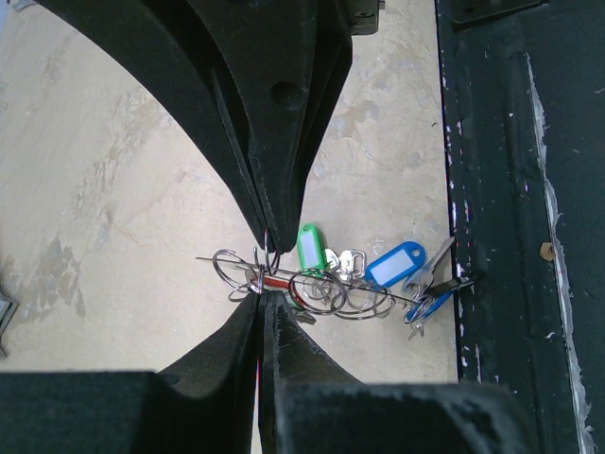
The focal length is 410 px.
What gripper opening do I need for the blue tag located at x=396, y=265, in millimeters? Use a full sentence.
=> The estimated width of the blue tag located at x=396, y=265 is 22 millimeters.
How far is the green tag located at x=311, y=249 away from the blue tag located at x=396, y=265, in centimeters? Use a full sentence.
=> The direct distance between the green tag located at x=311, y=249 and the blue tag located at x=396, y=265 works out to 6.7 centimeters.
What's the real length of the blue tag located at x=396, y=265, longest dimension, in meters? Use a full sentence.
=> The longest side of the blue tag located at x=396, y=265 is approximately 0.045 meters.
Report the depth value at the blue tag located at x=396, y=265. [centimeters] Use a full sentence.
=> Along the camera's viewing axis, the blue tag located at x=396, y=265 is 30.3 centimeters out.
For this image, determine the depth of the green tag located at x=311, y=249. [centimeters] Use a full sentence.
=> Measured from the camera, the green tag located at x=311, y=249 is 32.6 centimeters away.
